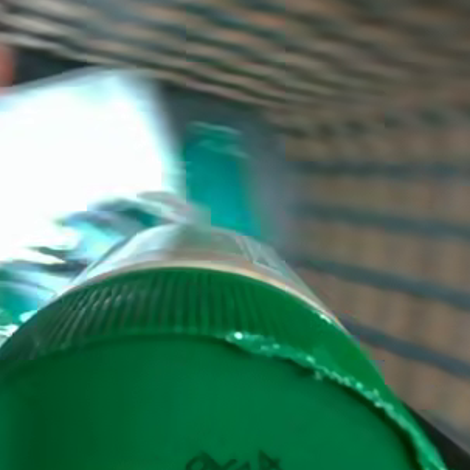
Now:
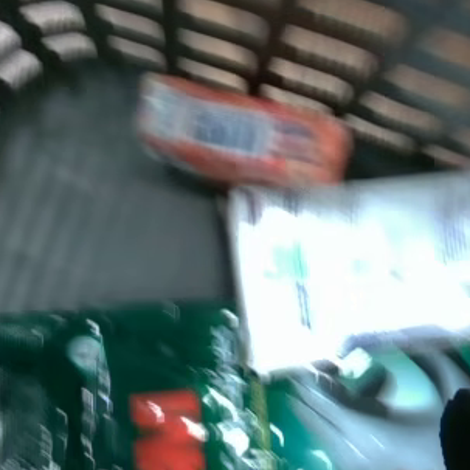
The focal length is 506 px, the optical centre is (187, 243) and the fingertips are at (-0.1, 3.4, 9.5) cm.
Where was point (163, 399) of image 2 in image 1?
out of view
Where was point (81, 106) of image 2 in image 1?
out of view
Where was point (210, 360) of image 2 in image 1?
out of view
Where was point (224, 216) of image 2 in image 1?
out of view
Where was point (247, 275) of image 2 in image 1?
out of view
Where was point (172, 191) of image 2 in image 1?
out of view
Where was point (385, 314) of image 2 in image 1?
[69, 194]
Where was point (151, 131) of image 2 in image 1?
out of view
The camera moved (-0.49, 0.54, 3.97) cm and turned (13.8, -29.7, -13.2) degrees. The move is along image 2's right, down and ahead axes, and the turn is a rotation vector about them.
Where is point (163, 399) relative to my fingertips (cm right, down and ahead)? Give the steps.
In image 1: out of view, so can't triangulate
Depth: about 22.0 cm
Right of the camera = (x - centre x) * depth / focal length = (163 - 187) * 22.0 / 506 = -1.0 cm
Down from the camera = (y - centre y) * depth / focal length = (399 - 243) * 22.0 / 506 = 6.8 cm
From the fingertips = (right, down, depth) - fingertips = (-1.0, 6.8, 22.0) - (-0.1, 3.4, 9.5) = (-0.9, 3.4, 12.5) cm
Between the fingers? no
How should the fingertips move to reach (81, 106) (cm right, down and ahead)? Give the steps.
In image 1: out of view, so can't triangulate
Depth: about 23.4 cm
Right of the camera = (x - centre x) * depth / focal length = (81 - 187) * 23.4 / 506 = -4.9 cm
Down from the camera = (y - centre y) * depth / focal length = (106 - 243) * 23.4 / 506 = -6.3 cm
From the fingertips = (right, down, depth) - fingertips = (-4.9, -6.3, 23.4) - (-0.1, 3.4, 9.5) = (-4.8, -9.7, 13.9) cm
Between the fingers? no
